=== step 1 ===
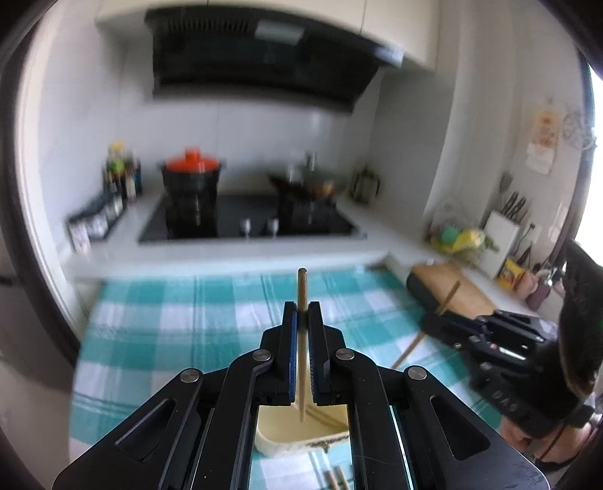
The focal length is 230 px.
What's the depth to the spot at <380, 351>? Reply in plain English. 18.3 inches or so.
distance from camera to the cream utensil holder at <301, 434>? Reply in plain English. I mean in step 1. The camera is 10.6 inches from the cream utensil holder at <301, 434>.
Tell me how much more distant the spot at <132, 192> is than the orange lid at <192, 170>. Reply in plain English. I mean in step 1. The spot at <132, 192> is farther by 5.0 inches.
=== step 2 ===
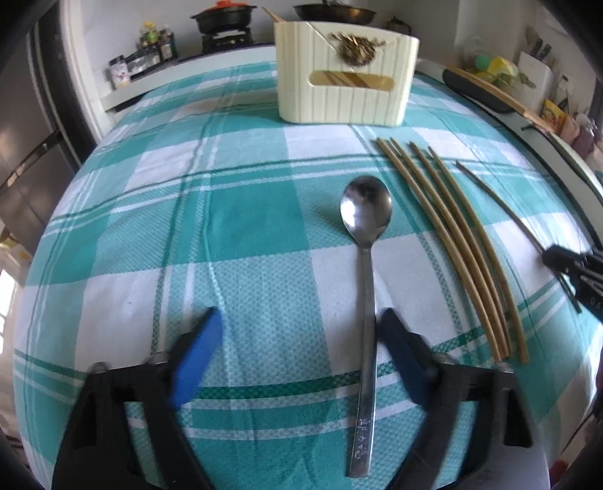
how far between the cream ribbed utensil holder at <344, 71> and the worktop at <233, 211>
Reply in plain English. That's roughly 7.5 inches.
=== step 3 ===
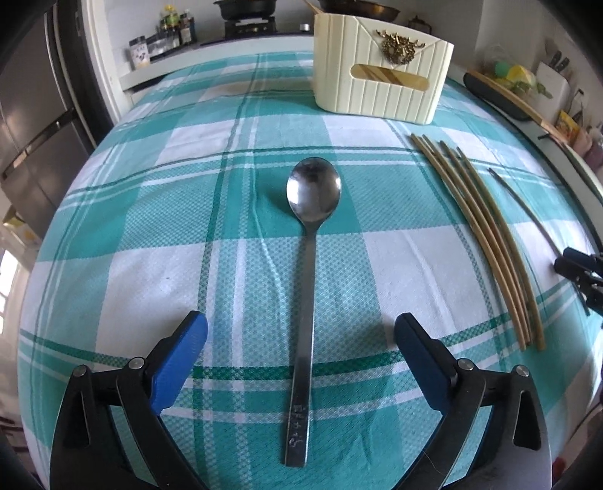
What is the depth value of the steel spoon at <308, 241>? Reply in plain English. That's 5.6 inches.
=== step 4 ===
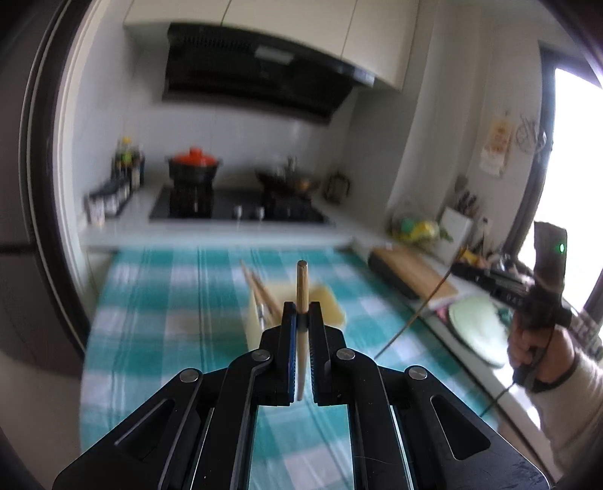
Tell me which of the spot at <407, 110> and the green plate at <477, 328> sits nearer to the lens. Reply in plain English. The green plate at <477, 328> is nearer the lens.
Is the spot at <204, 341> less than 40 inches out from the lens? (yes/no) Yes
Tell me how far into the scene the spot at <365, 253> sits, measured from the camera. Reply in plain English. 35.0 inches from the camera.
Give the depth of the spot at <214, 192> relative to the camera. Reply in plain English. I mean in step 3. 6.5 inches from the camera.
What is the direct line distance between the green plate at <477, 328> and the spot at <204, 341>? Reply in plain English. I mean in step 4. About 29.7 inches, straight-line.
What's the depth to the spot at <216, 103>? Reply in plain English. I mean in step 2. Roughly 12.2 inches from the viewpoint.
